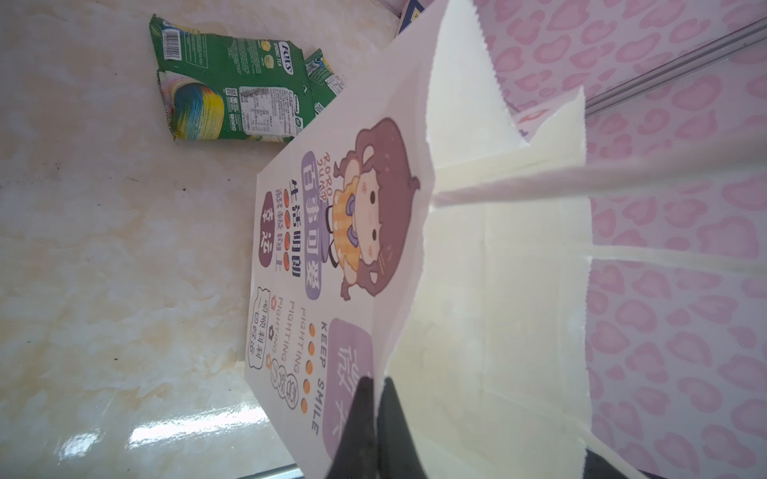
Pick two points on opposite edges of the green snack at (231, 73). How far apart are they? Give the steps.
Real span ~ 12.2 cm
Edges: (230, 138), (233, 37)
Apparent span = sqrt((233 - 230)**2 + (138 - 37)**2) = 101 px
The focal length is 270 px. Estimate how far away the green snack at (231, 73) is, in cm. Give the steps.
Distance from the camera = focal length * real span / apparent span = 270 * 12.2 / 101 = 32.6 cm
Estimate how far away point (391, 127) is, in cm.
9.0
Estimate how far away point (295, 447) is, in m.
0.15
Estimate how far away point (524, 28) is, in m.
0.57
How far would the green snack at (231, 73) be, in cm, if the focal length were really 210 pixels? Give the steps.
Distance from the camera = focal length * real span / apparent span = 210 * 12.2 / 101 = 25.4 cm
